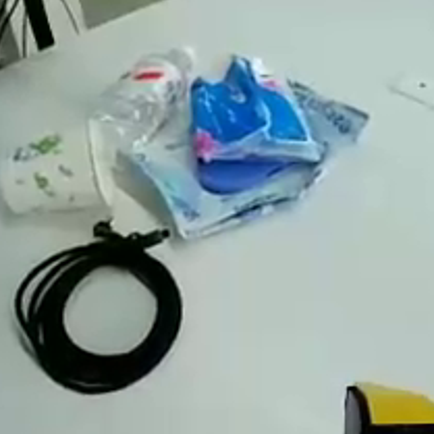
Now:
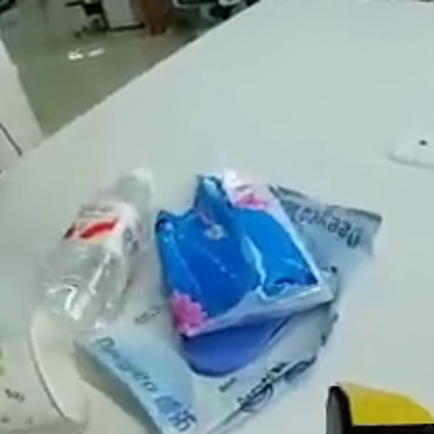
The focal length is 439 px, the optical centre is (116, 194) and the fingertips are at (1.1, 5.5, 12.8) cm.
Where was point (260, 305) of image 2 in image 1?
[263, 144]
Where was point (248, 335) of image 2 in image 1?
[249, 169]
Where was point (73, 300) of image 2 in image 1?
[119, 124]
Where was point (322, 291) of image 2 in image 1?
[311, 149]
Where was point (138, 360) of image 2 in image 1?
[162, 172]
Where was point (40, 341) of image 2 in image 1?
[93, 138]
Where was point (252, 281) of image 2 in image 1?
[260, 125]
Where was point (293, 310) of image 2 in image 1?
[287, 159]
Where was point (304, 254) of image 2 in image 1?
[303, 126]
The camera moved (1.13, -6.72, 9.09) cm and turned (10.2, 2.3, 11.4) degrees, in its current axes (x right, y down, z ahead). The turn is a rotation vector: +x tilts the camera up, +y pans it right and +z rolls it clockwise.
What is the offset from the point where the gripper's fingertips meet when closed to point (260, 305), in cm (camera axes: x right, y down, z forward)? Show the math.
Same point in image 1: (263, 144)
Lens distortion: too large to triangulate
Depth by eye ≈ 24.9 cm
Right of the camera ≈ 8.7 cm
Down from the camera ≈ 6.7 cm
Offset = (right, down, depth) - fingertips = (8.7, 6.7, 24.9) - (1.1, 5.5, 12.8) = (7.6, 1.2, 12.1) cm
Would closing now pinch that exact spot? no
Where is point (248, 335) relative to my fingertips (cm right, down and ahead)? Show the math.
Same point in image 1: (249, 169)
Lens distortion: too large to triangulate
Depth by eye ≈ 25.8 cm
Right of the camera ≈ 8.3 cm
Down from the camera ≈ 8.9 cm
Offset = (right, down, depth) - fingertips = (8.3, 8.9, 25.8) - (1.1, 5.5, 12.8) = (7.2, 3.4, 13.0) cm
Would closing now pinch that exact spot? no
